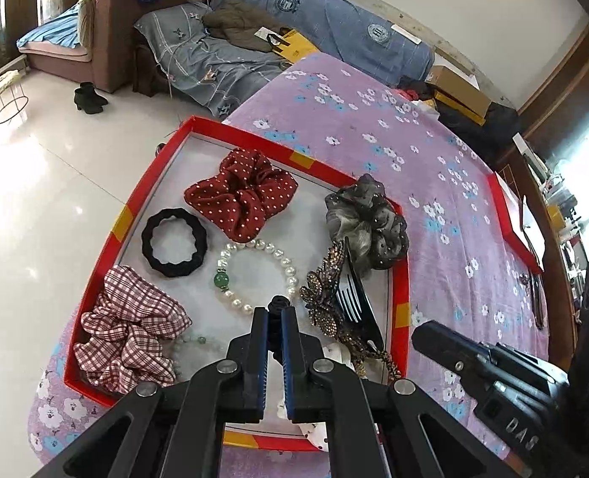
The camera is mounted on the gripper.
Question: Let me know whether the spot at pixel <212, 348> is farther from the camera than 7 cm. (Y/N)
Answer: Y.

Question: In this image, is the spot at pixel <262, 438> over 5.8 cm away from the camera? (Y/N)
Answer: Y.

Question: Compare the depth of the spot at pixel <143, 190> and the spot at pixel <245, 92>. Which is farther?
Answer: The spot at pixel <245, 92>.

